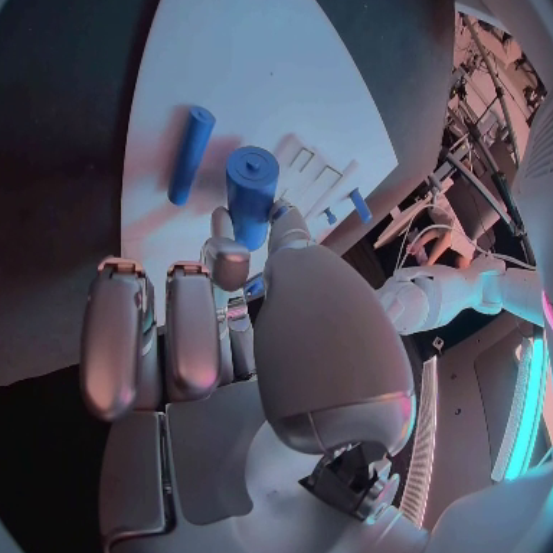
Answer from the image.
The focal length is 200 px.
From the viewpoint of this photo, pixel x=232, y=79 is 7.7 cm away.
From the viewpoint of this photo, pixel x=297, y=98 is 10.6 cm away.
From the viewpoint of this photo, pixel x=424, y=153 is 33.4 cm away.
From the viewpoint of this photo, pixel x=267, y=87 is 9.0 cm away.
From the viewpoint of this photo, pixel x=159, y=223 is 13.0 cm away.
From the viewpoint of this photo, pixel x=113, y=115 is 5.8 cm away.
